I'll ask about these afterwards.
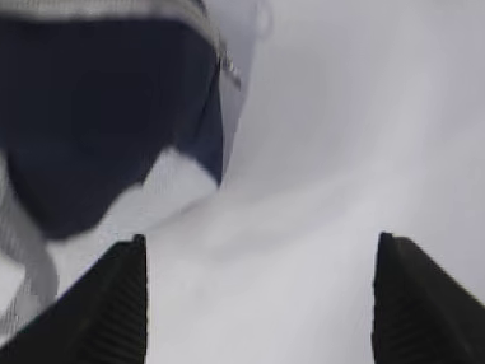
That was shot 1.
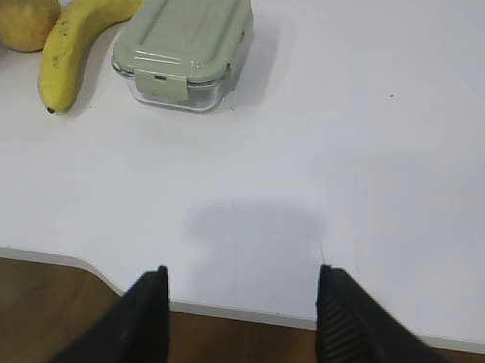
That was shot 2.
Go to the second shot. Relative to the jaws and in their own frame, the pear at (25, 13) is 19.7 cm to the left, 4.8 cm up and 39.1 cm forward.
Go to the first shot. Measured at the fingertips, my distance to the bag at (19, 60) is 9.5 cm.
